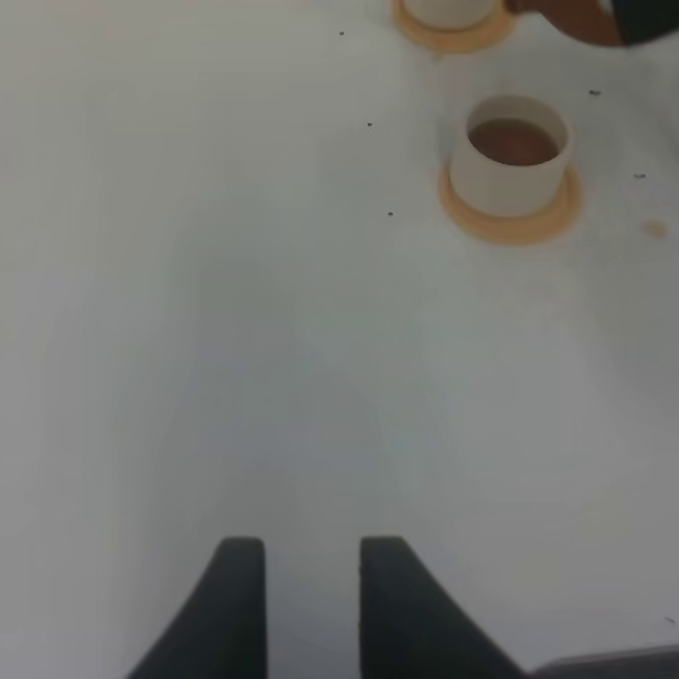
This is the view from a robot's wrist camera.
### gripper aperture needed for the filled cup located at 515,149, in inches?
Around 2 in.

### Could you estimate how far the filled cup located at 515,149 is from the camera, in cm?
Around 45 cm.

